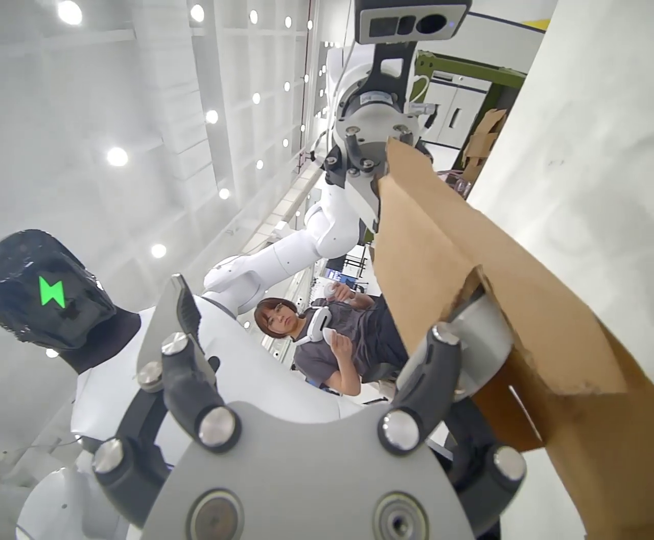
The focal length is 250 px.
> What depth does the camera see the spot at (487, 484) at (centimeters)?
The spot at (487, 484) sits about 5.8 cm away.
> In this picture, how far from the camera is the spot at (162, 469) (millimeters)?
Close to 63 mm.
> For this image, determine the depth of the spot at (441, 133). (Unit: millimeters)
Roughly 1480 mm.
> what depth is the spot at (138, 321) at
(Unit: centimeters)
Its depth is about 43.4 cm.
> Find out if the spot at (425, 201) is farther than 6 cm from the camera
Yep
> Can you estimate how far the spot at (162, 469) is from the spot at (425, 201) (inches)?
That's roughly 5.6 in.
